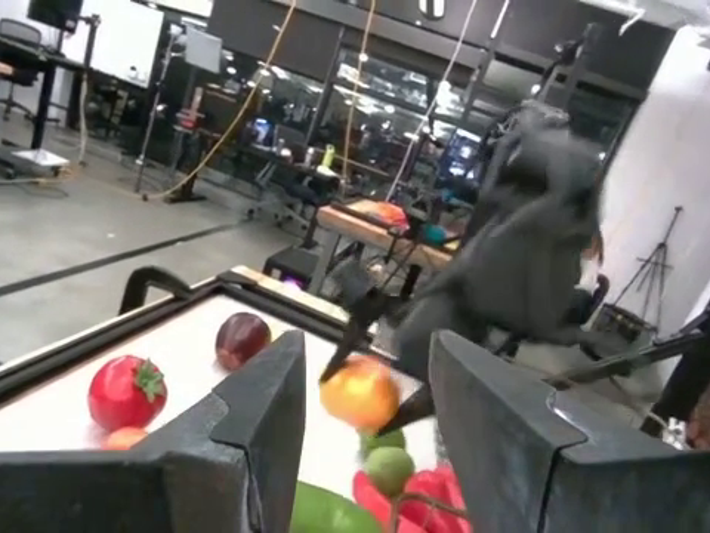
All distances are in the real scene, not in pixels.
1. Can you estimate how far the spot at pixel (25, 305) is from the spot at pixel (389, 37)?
353.8 cm
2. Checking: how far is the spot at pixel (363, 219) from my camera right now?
215.4 cm
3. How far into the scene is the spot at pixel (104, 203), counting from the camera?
356.5 cm
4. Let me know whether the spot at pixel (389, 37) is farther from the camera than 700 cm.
no
